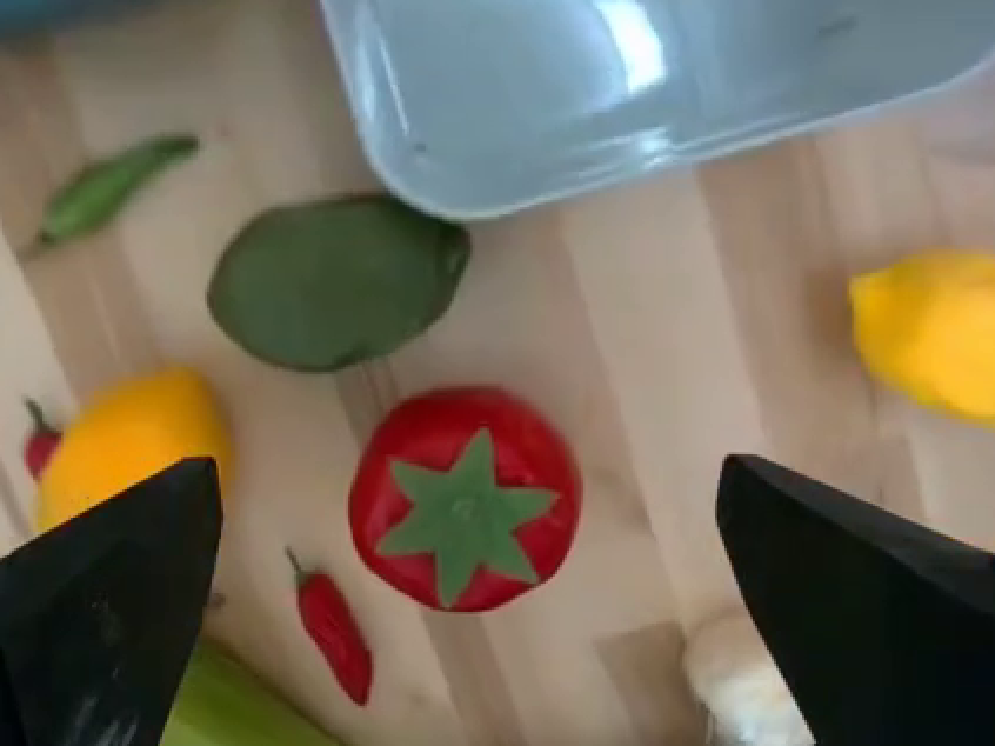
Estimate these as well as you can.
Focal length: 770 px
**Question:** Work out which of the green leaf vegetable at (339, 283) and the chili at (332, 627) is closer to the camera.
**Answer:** The green leaf vegetable

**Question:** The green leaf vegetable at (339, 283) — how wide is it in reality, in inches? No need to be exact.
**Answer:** 2 inches

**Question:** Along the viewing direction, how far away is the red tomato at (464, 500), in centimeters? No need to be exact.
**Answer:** 20 centimeters

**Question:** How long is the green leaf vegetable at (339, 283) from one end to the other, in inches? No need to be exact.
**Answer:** 3 inches

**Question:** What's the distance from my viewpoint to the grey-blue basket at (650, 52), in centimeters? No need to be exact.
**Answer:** 22 centimeters

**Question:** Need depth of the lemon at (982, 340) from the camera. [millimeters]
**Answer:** 202 millimeters

